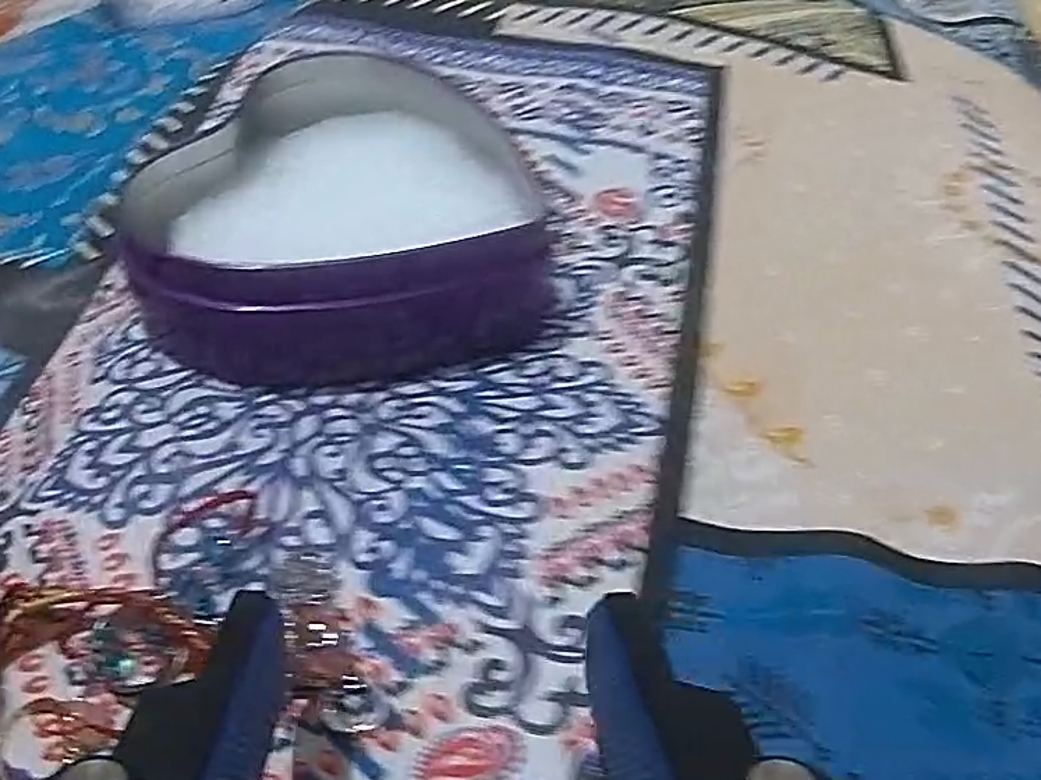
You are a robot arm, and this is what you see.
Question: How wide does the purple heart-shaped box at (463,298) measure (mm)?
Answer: 96 millimeters

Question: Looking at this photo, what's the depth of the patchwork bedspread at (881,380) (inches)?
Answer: 7.4 inches

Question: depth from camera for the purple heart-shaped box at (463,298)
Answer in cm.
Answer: 18.6 centimeters

